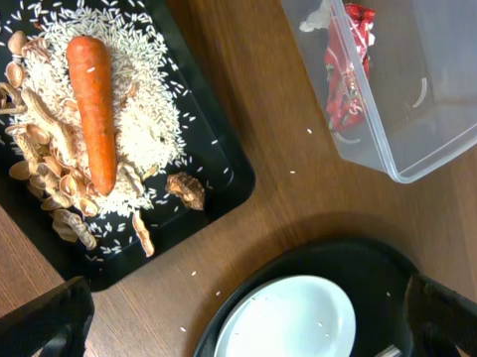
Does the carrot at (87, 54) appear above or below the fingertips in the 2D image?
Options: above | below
above
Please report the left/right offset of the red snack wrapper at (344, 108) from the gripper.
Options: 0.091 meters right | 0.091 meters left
0.091 meters right
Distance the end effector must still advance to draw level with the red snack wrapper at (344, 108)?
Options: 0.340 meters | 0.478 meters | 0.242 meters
0.242 meters
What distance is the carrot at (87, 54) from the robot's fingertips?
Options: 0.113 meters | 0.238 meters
0.238 meters
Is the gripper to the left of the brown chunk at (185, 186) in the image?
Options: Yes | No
No
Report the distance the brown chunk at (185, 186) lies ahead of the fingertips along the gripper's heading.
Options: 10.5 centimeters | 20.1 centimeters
20.1 centimeters
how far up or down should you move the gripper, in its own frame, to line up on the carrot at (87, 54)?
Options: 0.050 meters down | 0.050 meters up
0.050 meters up
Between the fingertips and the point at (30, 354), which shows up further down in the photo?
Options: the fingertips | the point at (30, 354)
the point at (30, 354)
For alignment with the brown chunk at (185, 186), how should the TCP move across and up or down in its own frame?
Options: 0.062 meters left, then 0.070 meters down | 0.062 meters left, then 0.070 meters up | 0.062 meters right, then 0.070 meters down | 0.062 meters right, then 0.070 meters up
0.062 meters left, then 0.070 meters down
